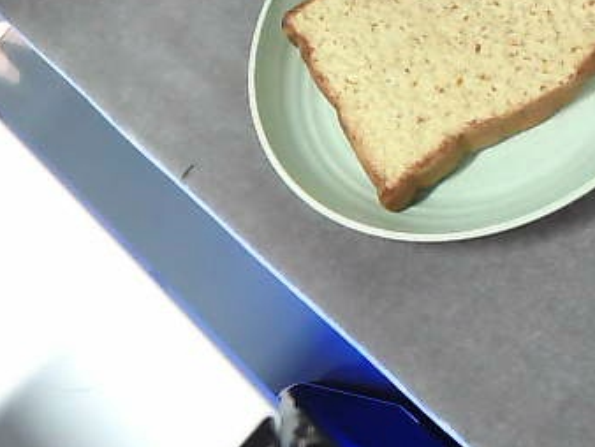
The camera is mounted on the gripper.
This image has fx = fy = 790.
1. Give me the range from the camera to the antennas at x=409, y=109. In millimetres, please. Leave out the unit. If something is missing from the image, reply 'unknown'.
unknown
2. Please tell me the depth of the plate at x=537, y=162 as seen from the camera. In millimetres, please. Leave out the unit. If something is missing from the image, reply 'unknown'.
343
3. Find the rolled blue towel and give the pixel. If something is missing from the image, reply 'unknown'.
unknown
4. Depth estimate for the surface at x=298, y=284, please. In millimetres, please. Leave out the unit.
373
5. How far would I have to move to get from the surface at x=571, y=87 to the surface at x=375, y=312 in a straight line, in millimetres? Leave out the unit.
125
